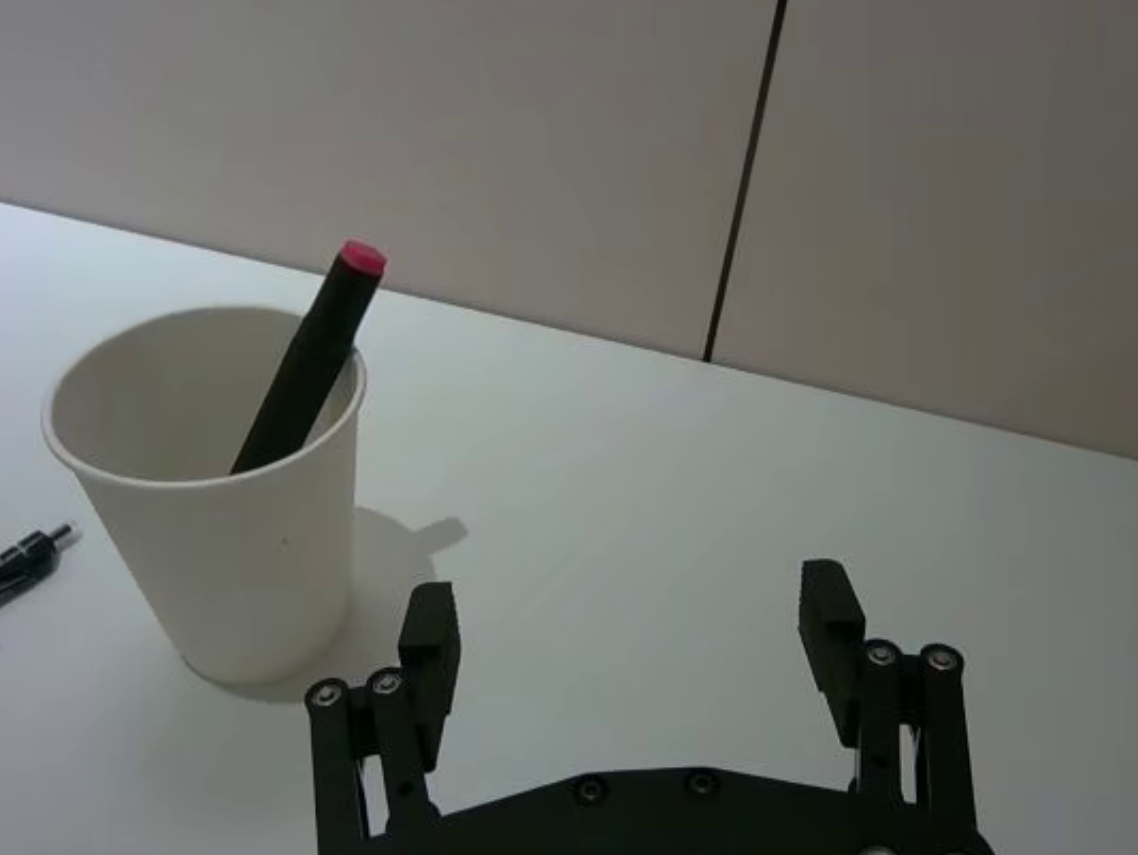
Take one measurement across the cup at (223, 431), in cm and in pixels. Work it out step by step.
True span ≈ 13.5 cm
Opposite edges: (152, 317), (344, 624)
Span in pixels = √((344 - 152)² + (624 - 317)²) = 362 px
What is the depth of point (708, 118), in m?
0.411
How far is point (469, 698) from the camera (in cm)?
31.7
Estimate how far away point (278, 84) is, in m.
0.456
